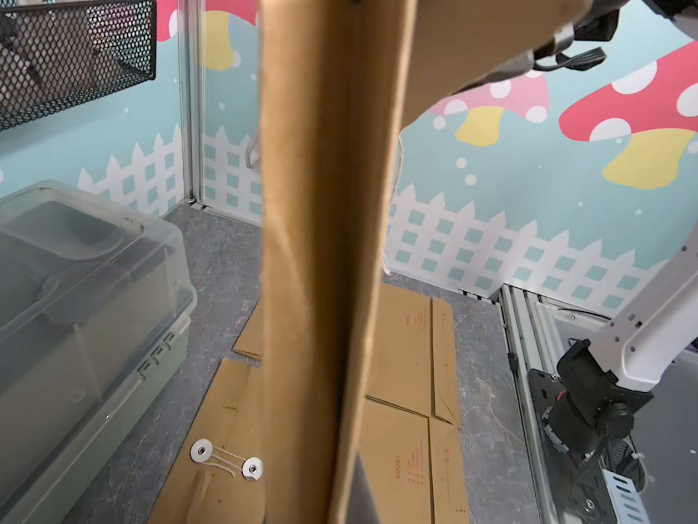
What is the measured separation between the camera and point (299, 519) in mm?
65

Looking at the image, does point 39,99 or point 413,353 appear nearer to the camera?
point 39,99

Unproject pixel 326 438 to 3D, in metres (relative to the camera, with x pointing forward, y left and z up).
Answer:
(0.068, 0.004, -0.029)

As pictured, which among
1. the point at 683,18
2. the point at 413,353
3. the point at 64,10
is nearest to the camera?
the point at 683,18

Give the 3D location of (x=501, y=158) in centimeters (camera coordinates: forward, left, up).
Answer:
(69.0, -27.6, 18.0)

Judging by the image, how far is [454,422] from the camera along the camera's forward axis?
55.3 centimetres

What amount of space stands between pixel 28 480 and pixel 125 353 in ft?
0.363

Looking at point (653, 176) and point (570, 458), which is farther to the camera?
point (653, 176)

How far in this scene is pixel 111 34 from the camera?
12.61 inches

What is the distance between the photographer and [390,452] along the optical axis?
1.638ft

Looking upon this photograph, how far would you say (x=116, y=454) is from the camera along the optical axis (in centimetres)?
41.8

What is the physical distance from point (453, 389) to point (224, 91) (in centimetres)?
67.5

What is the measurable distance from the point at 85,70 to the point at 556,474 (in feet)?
2.277

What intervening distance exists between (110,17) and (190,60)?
428 mm

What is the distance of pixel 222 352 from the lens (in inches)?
21.63

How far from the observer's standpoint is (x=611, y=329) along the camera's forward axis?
0.480 metres

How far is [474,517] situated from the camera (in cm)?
46.8

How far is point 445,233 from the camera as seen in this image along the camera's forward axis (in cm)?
79.6

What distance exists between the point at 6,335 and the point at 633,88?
82.8cm

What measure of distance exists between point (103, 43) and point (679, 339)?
65.4cm

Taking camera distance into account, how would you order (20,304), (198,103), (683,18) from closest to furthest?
(683,18) → (20,304) → (198,103)

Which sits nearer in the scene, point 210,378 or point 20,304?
point 20,304

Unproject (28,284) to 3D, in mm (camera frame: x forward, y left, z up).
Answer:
(300, 274, -18)
